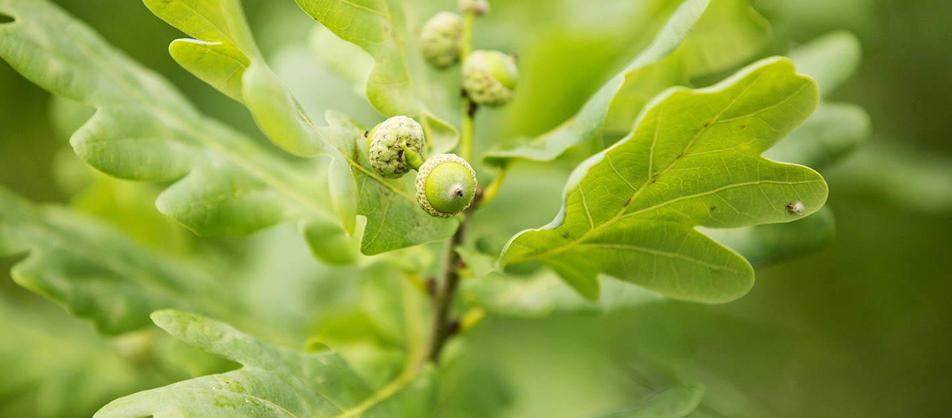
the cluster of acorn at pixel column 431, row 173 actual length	0.025 metres
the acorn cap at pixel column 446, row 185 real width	0.013 metres
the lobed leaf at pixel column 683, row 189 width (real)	0.041 metres
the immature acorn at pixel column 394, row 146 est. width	0.011 metres
